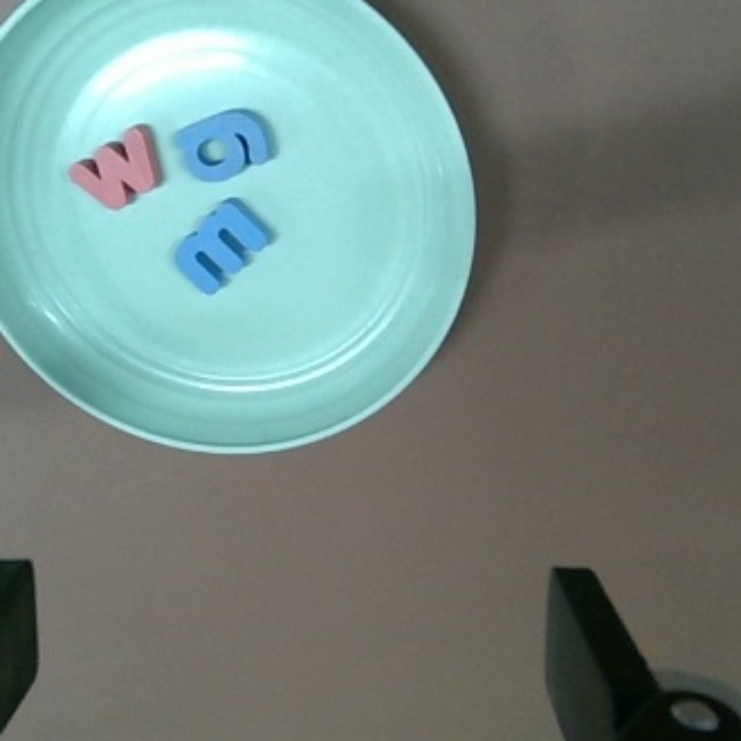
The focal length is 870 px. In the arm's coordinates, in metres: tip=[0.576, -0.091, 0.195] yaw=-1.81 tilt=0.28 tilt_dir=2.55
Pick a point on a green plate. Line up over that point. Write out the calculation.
Green plate: at (364, 340)
Spot straight below the gripper: (369, 269)
Offset right in the picture: about -0.002 m
Offset up in the picture: about -0.029 m
Picture right, in the arm's axes = (cos(yaw), sin(yaw)) = (cos(-1.81), sin(-1.81)) = (-0.237, -0.972)
Picture up, in the arm's axes = (-sin(yaw), cos(yaw)) = (0.972, -0.237)
Move = offset right * picture right + offset up * picture up = -0.002 * (-0.237, -0.972) + (-0.029) * (0.972, -0.237) = (-0.028, 0.009) m
Goal = tip + move = (0.576, -0.091) + (-0.028, 0.009) = (0.548, -0.082) m
Distance to move = sqrt((-0.028)^2 + 0.009^2) = 0.029 m
Lined up already (within 0.02 m)? 0.029 >= 0.02, so no
